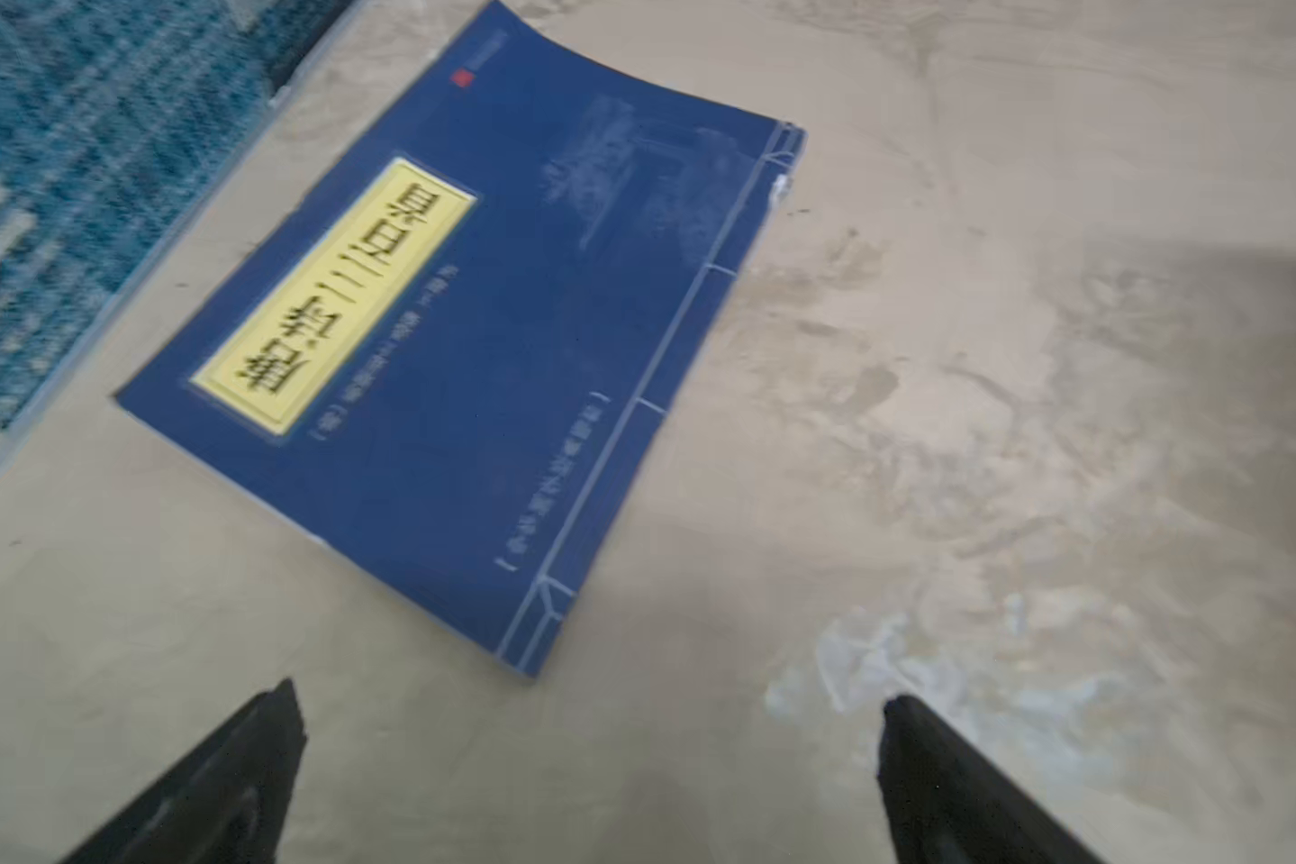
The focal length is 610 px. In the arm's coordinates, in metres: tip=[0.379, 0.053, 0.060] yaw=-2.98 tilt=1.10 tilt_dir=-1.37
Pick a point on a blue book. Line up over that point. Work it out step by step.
Blue book: pixel (469, 350)
Going straight down, the gripper lands at: (603, 770)
Offset right in the image: about -0.036 m
Offset up in the image: about 0.097 m
Image right, in the arm's axes = (cos(yaw), sin(yaw)) = (cos(-2.98), sin(-2.98)) = (-0.987, -0.161)
Image up, in the arm's axes = (-sin(yaw), cos(yaw)) = (0.161, -0.987)
Move = offset right * image right + offset up * image up = -0.036 * (-0.987, -0.161) + 0.097 * (0.161, -0.987) = (0.051, -0.090) m
Target = tip + move = (0.379, 0.053) + (0.051, -0.090) = (0.430, -0.037) m
Length of the move = sqrt(0.051^2 + (-0.090)^2) = 0.103 m
Lined up to begin with (within 0.02 m)? 0.103 >= 0.02, so no
